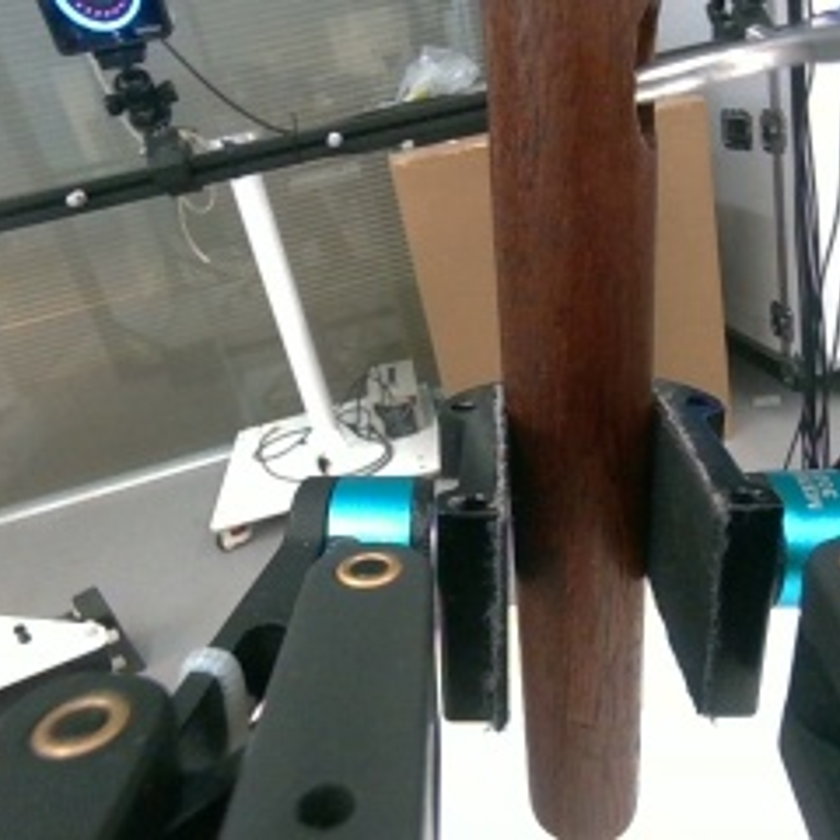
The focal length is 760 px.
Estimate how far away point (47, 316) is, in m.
2.366
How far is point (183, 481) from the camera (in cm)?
254.1
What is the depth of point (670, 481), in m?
0.093
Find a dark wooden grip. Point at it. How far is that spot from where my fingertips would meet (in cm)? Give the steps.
Where the fingertips would meet: at (557, 463), depth ≈ 11.2 cm
Dark wooden grip: at (565, 47), depth ≈ 7.7 cm
Forward = object depth - fingertip depth = 7.7 - 11.2 = -3.5 cm
Right of the fingertips ≈ -0.2 cm
Down from the fingertips ≈ -4.4 cm
Straight-line distance = √(forward² + right² + down²) = √((-3.5)² + (-0.2)² + (-4.4)²) = 5.6 cm
